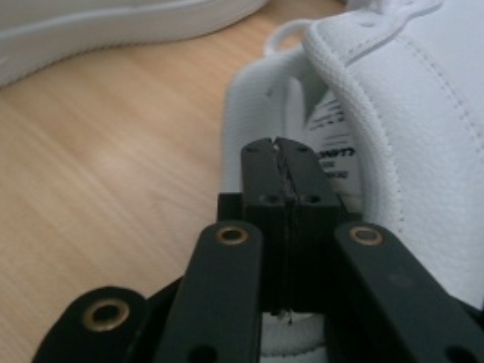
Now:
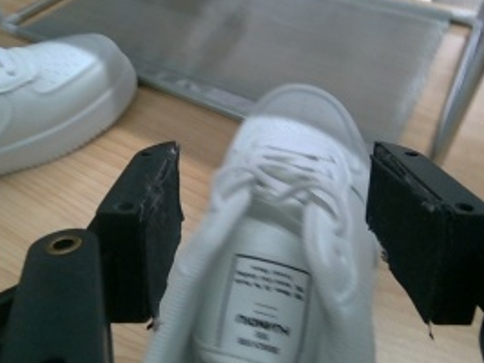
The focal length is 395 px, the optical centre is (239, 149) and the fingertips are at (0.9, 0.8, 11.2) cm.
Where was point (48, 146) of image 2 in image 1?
[190, 18]
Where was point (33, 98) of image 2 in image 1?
out of view
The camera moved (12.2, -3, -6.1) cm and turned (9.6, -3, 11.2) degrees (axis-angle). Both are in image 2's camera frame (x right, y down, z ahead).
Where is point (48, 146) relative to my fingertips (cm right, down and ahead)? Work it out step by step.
Same point in image 1: (190, 18)
Lens distortion: small
Corrected for the turn = (190, 18) rotated by (-9.6, 3, -11.2) degrees = (195, 98)
Disparity in x = 195 - 48 = 147 px
Pixels from centre = 195 - 239 = -44 px
Depth = (focal length · move right - pixels from centre · move ahead) / disparity = (395 · 12.2 - (-44) · (-6.1)) / 147 = (4819 - 268.4) / 147 = 4550.6 / 147 = 31.0 cm
Right of the camera = (x - centre x) · depth / focal length = (48 - 239) · 31.0 / 395 = -15.0 cm
Down from the camera = (y - centre y) · depth / focal length = (146 - 149) · 31.0 / 395 = -0.2 cm
From the fingertips = (right, down, depth) - fingertips = (-15.0, -0.2, 31.0) - (0.9, 0.8, 11.2) = (-15.9, -1.0, 19.8) cm
Between the fingers? no
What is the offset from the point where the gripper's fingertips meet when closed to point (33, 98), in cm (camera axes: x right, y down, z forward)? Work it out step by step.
Same point in image 1: out of view, so can't triangulate
Depth ≈ 28.8 cm
Right of the camera = (x - centre x) · depth / focal length = (33 - 239) · 28.8 / 395 = -15.0 cm
Down from the camera = (y - centre y) · depth / focal length = (98 - 149) · 28.8 / 395 = -3.7 cm
From the fingertips = (right, down, depth) - fingertips = (-15.0, -3.7, 28.8) - (0.9, 0.8, 11.2) = (-15.9, -4.5, 17.6) cm
Between the fingers? no
